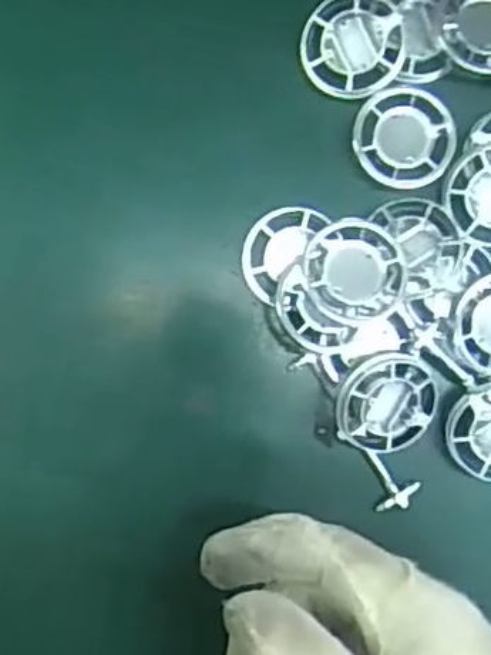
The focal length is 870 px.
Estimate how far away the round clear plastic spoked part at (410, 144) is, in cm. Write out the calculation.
Endpoints: (352, 137), (456, 137)
True span: about 4.0 cm
Span in pixels = 456 - 352 = 104 px
Depth = focal length * true span / span in pixels = 870 * 4.0 / 104 = 33.5 cm
